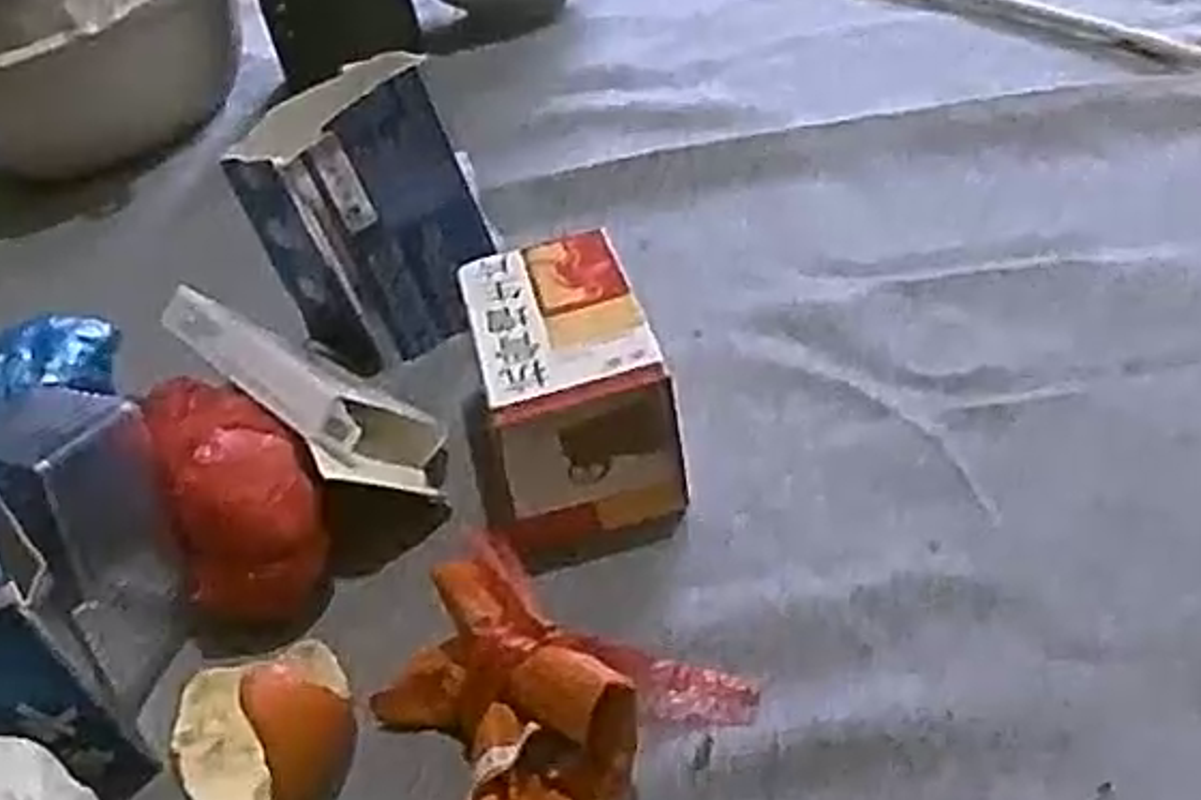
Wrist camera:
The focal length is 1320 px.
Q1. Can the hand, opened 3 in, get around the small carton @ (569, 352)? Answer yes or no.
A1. yes

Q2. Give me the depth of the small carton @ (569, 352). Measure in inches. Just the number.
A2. 13.6

